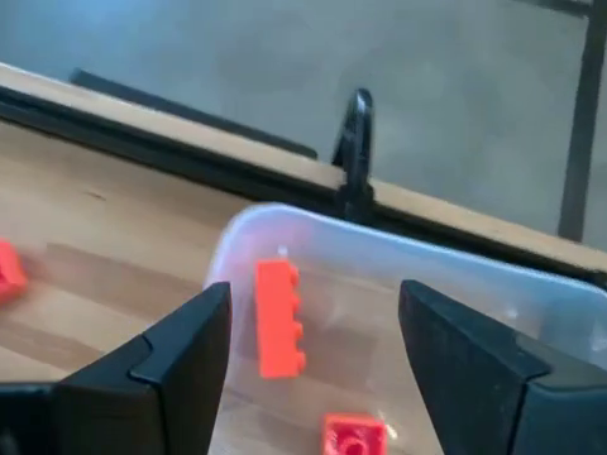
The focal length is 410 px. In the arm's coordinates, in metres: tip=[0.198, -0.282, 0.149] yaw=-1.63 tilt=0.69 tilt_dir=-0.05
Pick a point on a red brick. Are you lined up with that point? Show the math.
Red brick: at (355, 437)
Where the gripper would land if it went straight down: (301, 336)
Offset right in the picture ~ 0.028 m
Offset up in the picture ~ -0.052 m
Picture right, in the arm's axes = (cos(yaw), sin(yaw)) = (cos(-1.63), sin(-1.63)) = (-0.059, -0.998)
Picture up, in the arm's axes = (-sin(yaw), cos(yaw)) = (0.998, -0.059)
Move = offset right * picture right + offset up * picture up = 0.028 * (-0.059, -0.998) + (-0.052) * (0.998, -0.059) = (-0.054, -0.025) m
Target = tip + move = (0.198, -0.282) + (-0.054, -0.025) = (0.144, -0.307) m
Distance to move = sqrt((-0.054)**2 + (-0.025)**2) = 0.060 m
Lined up (within 0.02 m)? 0.060 >= 0.02, so no
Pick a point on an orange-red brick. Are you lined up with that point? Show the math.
Orange-red brick: at (280, 320)
Where the gripper would land if it went straight down: (301, 336)
Offset right in the picture ~ -0.013 m
Offset up in the picture ~ 0.008 m
Picture right, in the arm's axes = (cos(yaw), sin(yaw)) = (cos(-1.63), sin(-1.63)) = (-0.059, -0.998)
Picture up, in the arm's axes = (-sin(yaw), cos(yaw)) = (0.998, -0.059)
Move = offset right * picture right + offset up * picture up = -0.013 * (-0.059, -0.998) + 0.008 * (0.998, -0.059) = (0.009, 0.013) m
Target = tip + move = (0.198, -0.282) + (0.009, 0.013) = (0.207, -0.269) m
Distance to move = sqrt(0.009**2 + 0.013**2) = 0.016 m
Lined up (within 0.02 m)? 0.016 < 0.02, so yes
